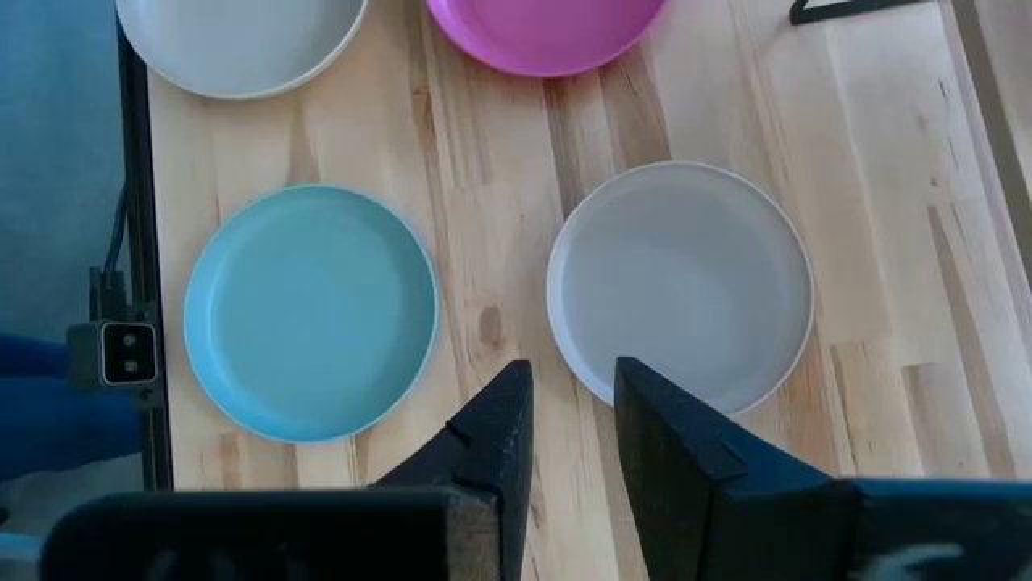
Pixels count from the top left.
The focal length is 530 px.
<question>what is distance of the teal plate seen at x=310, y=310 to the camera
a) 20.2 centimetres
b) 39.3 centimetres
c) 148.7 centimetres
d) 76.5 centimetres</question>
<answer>b</answer>
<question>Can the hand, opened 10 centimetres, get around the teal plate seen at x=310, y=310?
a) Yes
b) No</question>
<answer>b</answer>
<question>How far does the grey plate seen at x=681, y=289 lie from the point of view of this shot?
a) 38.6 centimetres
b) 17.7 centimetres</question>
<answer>a</answer>
